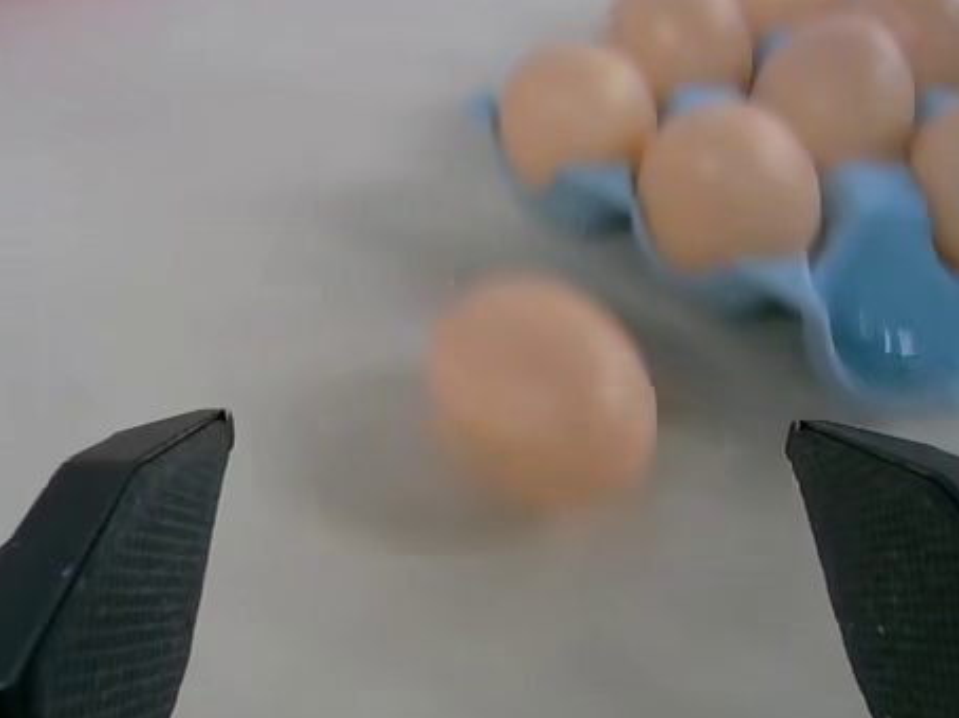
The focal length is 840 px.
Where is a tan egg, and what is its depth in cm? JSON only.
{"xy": [541, 385], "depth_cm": 14.3}
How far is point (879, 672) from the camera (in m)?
0.082
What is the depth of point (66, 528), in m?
0.067
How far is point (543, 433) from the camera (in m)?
0.142
